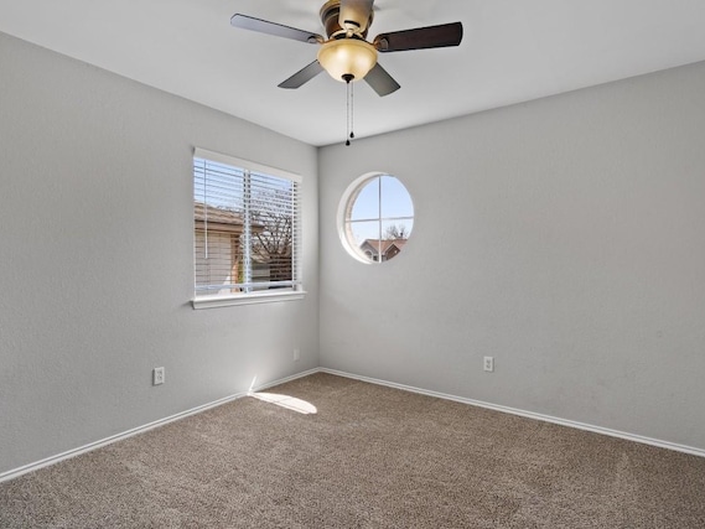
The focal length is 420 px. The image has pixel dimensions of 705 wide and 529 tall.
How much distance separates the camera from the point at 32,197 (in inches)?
92.5

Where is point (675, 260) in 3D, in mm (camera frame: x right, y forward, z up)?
(2004, 2537, 23)

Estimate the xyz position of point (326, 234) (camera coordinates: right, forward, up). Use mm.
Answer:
(-266, 4286, 307)

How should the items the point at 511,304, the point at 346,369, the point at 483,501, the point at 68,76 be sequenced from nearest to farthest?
the point at 483,501 < the point at 68,76 < the point at 511,304 < the point at 346,369

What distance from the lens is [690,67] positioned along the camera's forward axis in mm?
2469

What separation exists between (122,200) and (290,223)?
163 centimetres

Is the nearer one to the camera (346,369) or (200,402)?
(200,402)

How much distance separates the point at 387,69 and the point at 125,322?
2.35 metres

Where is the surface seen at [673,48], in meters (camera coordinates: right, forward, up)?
(1.81, 2.30, 1.21)

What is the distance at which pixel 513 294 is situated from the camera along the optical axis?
125 inches

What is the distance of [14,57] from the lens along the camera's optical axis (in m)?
2.27

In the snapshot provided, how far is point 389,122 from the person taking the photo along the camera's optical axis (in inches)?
139

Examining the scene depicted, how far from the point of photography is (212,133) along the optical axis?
3300 millimetres

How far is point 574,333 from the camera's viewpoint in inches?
114

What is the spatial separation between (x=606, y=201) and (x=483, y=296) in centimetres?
109

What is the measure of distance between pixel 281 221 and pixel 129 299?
5.28ft

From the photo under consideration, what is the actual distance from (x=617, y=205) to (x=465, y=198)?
3.53ft

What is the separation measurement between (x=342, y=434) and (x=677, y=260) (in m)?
2.39

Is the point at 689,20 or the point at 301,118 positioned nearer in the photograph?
the point at 689,20

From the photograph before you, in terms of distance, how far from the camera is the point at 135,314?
282cm

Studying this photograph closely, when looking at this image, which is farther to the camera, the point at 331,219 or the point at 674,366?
the point at 331,219

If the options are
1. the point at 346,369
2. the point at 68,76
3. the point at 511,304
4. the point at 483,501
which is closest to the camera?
the point at 483,501

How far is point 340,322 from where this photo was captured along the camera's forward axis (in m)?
4.22
